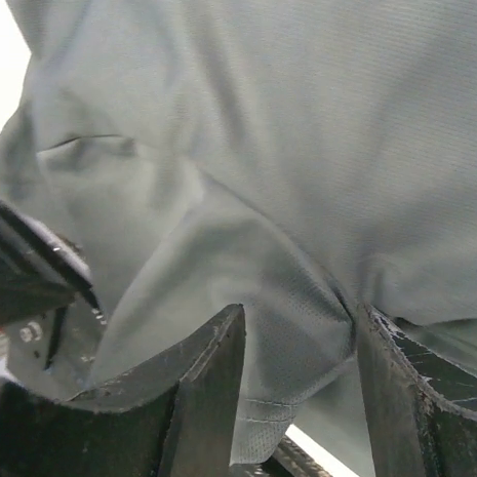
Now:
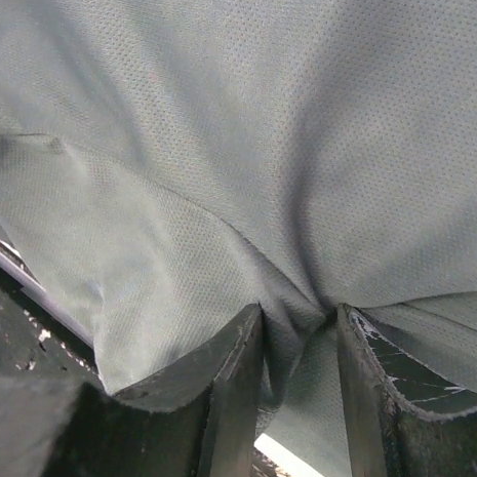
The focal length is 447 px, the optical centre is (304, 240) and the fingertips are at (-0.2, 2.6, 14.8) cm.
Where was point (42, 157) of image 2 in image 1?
[115, 158]
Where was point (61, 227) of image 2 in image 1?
[125, 226]
